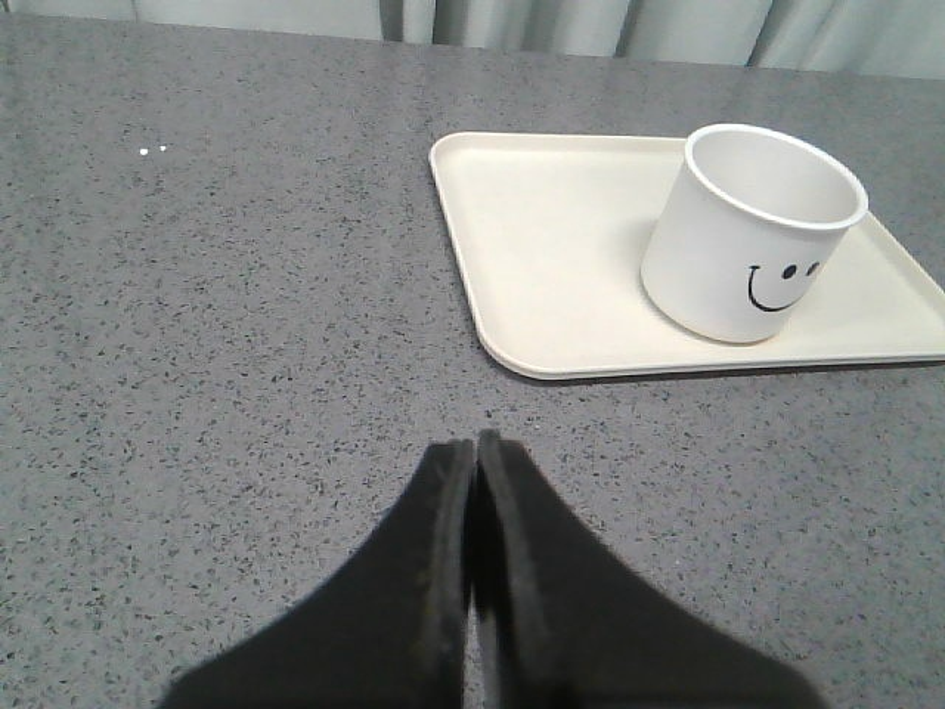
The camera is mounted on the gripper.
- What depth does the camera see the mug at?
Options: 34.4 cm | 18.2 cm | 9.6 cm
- 34.4 cm
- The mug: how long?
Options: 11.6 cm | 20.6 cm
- 11.6 cm
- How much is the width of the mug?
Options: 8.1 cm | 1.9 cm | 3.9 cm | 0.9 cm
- 8.1 cm
